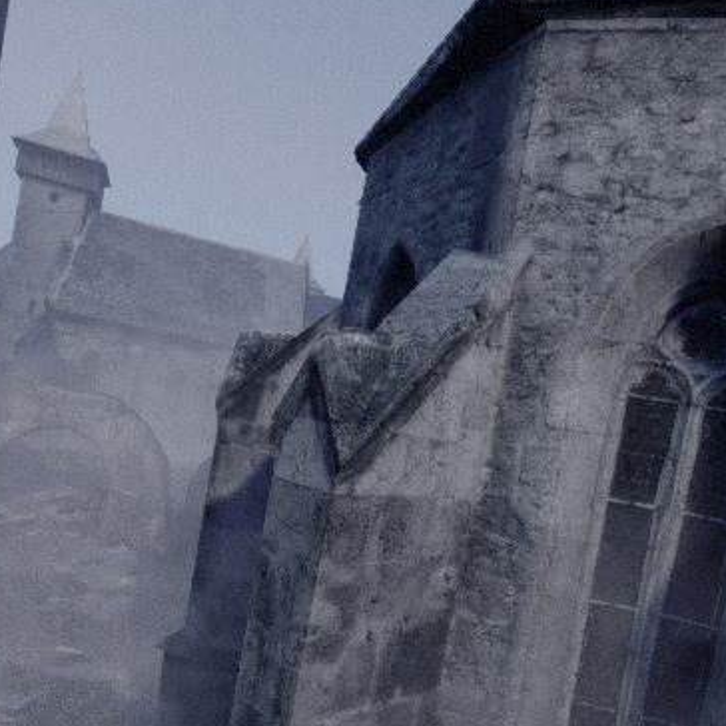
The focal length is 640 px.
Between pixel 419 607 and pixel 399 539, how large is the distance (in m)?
0.49

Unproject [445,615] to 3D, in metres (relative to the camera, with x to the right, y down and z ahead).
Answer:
(0.51, 1.54, 3.67)

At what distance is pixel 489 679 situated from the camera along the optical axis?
3550 mm

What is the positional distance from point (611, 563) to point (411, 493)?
1443mm

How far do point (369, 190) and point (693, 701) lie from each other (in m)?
4.94

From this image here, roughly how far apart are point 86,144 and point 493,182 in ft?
129

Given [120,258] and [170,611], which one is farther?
[120,258]

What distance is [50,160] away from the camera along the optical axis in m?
37.6

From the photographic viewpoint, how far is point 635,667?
11.9ft

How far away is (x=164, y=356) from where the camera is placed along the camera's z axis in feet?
120

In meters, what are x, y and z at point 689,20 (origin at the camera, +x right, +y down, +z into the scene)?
(1.80, -1.84, 3.63)

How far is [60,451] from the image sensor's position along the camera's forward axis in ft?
99.8

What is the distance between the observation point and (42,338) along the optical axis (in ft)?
113

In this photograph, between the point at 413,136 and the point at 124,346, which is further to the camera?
the point at 124,346

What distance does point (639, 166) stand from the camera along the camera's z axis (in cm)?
361

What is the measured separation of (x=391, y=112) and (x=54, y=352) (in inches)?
1315

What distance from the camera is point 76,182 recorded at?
3786cm

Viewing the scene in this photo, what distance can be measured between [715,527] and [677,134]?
7.43ft

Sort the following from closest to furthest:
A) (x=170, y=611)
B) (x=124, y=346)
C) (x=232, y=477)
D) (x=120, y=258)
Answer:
(x=232, y=477) < (x=170, y=611) < (x=124, y=346) < (x=120, y=258)

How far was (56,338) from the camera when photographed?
3506 centimetres

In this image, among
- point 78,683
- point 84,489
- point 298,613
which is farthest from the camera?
point 84,489

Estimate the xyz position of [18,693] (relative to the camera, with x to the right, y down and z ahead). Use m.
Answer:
(-4.94, 4.79, 9.12)

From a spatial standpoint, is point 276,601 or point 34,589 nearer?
point 276,601
